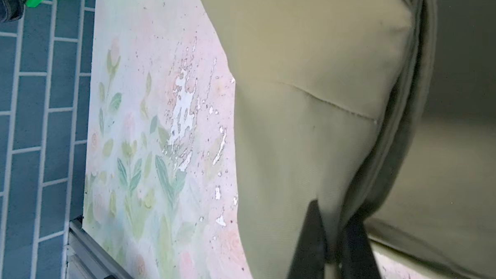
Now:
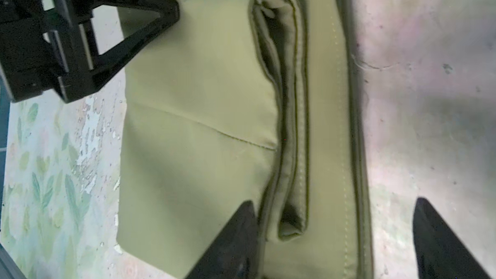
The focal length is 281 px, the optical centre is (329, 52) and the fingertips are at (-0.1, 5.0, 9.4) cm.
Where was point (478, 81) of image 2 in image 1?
out of view
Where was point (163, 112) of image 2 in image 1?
[265, 80]
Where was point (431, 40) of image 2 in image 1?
out of view
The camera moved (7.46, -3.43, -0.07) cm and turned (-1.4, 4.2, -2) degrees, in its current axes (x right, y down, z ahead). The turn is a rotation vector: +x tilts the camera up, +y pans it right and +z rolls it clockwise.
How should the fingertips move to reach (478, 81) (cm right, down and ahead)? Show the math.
In image 1: out of view, so can't triangulate
Depth by eye ≈ 12.5 cm
Right of the camera = (x - centre x) * depth / focal length = (478 - 329) * 12.5 / 281 = 6.6 cm
Down from the camera = (y - centre y) * depth / focal length = (81 - 52) * 12.5 / 281 = 1.3 cm
From the fingertips = (right, down, depth) - fingertips = (6.6, 1.3, 12.5) - (-0.1, 5.0, 9.4) = (6.7, -3.7, 3.1) cm
Would closing now pinch that exact spot? no
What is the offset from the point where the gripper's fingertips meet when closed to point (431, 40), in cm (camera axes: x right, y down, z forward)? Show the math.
In image 1: out of view, so can't triangulate
Depth by eye ≈ 13.6 cm
Right of the camera = (x - centre x) * depth / focal length = (431 - 329) * 13.6 / 281 = 4.9 cm
Down from the camera = (y - centre y) * depth / focal length = (40 - 52) * 13.6 / 281 = -0.6 cm
From the fingertips = (right, down, depth) - fingertips = (4.9, -0.6, 13.6) - (-0.1, 5.0, 9.4) = (5.0, -5.6, 4.2) cm
Would closing now pinch that exact spot? no
